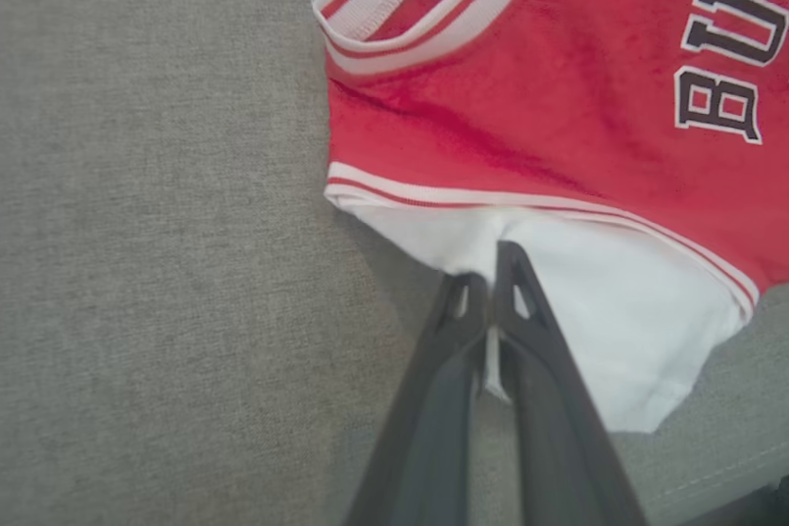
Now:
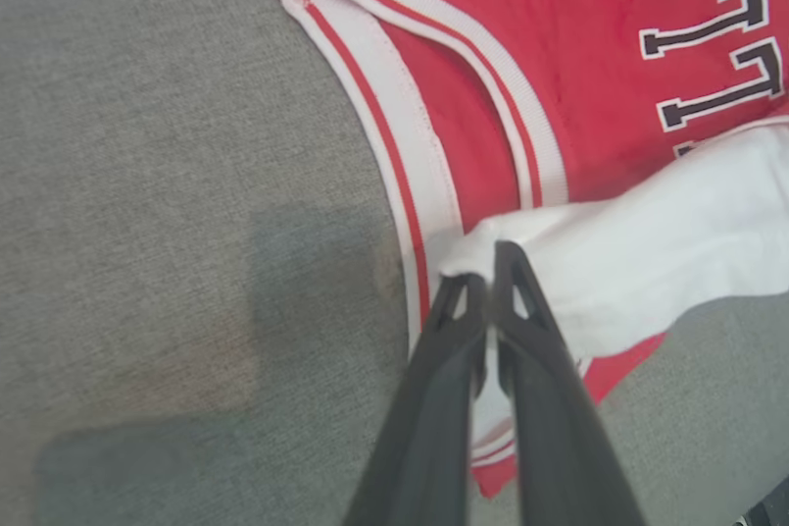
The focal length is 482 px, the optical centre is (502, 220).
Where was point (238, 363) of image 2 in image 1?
[184, 69]
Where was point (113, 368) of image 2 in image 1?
[93, 42]
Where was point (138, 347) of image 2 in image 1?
[117, 35]
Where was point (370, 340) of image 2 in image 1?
[296, 89]
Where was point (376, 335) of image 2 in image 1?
[303, 87]
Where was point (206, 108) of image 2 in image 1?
out of view
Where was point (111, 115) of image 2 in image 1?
out of view
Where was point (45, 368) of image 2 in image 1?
[48, 28]
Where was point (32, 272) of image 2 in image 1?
out of view
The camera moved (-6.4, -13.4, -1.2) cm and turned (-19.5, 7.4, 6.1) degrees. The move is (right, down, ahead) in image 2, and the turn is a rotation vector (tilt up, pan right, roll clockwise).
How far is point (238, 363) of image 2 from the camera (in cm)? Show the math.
Match in image 1: (184, 69)
Lens distortion: small
With the camera's turn undone = (184, 69) rotated by (19.5, -7.4, -6.1) degrees = (-20, -121)
Shift in y = -121 - 363 = -484 px
Pixels from centre = -121 - 220 = -341 px
Depth = (focal length · move down - pixels from centre · move ahead) / shift = (482 · (-13.4) - (-341) · (-1.2)) / (-484) = (-6458.8 - 409.2) / (-484) = -6868 / (-484) = 14.2 cm
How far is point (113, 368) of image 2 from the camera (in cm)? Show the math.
Match in image 1: (93, 42)
Lens distortion: too large to triangulate
Estimated depth ≈ 12.7 cm
